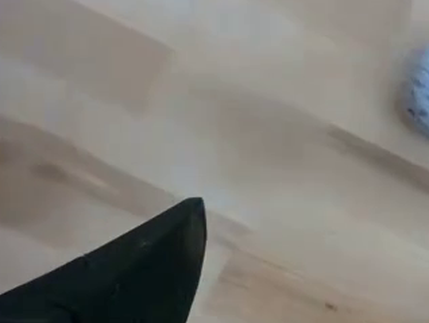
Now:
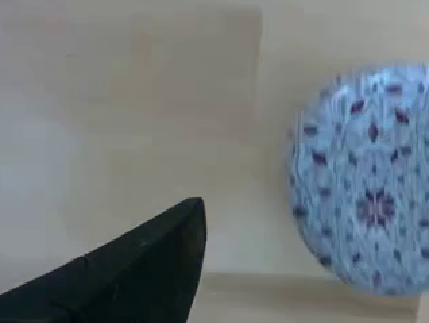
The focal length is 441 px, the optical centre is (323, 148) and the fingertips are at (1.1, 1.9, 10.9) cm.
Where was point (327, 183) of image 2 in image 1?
out of view
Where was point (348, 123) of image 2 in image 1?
out of view
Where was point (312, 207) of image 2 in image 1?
[426, 82]
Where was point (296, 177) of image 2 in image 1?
[421, 65]
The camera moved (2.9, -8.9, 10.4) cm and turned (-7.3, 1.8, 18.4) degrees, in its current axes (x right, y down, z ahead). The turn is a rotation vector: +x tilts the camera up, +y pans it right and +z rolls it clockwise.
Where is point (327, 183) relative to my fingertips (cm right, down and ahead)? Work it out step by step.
Match in image 1: out of view, so can't triangulate
Depth ~ 11.5 cm
Right of the camera = (x - centre x) * depth / focal length = (327 - 323) * 11.5 / 441 = 0.1 cm
Down from the camera = (y - centre y) * depth / focal length = (183 - 148) * 11.5 / 441 = 0.9 cm
Offset = (right, down, depth) - fingertips = (0.1, 0.9, 11.5) - (1.1, 1.9, 10.9) = (-1.0, -1.0, 0.6) cm
If I closed now, would that point be between the fingertips? maybe
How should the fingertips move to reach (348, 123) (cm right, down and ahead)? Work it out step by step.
Match in image 1: out of view, so can't triangulate
Depth ~ 11.4 cm
Right of the camera = (x - centre x) * depth / focal length = (348 - 323) * 11.4 / 441 = 0.6 cm
Down from the camera = (y - centre y) * depth / focal length = (123 - 148) * 11.4 / 441 = -0.6 cm
Offset = (right, down, depth) - fingertips = (0.6, -0.6, 11.4) - (1.1, 1.9, 10.9) = (-0.5, -2.5, 0.5) cm
If I closed now, would that point be between the fingertips? no
